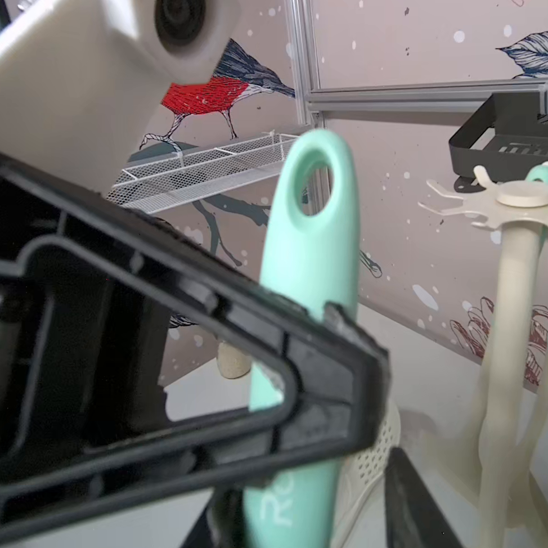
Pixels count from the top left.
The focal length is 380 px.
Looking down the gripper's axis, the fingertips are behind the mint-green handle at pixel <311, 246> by 0.010 meters.
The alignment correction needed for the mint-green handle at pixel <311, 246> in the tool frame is 0.001 meters to the left and 0.053 meters up.
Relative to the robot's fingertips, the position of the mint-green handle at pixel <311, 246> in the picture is higher.
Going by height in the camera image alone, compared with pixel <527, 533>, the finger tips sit higher.
